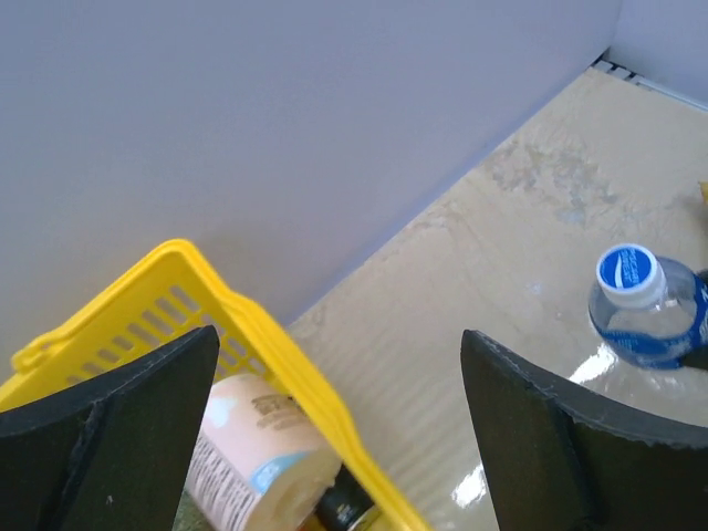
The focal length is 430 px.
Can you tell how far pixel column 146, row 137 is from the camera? 31.5 cm
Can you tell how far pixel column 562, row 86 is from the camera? 63.6 cm
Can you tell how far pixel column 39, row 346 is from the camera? 32.7 cm
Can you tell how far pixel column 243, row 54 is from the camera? 32.2 cm
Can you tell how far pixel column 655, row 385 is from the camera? 42.4 cm
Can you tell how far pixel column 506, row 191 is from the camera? 57.3 cm
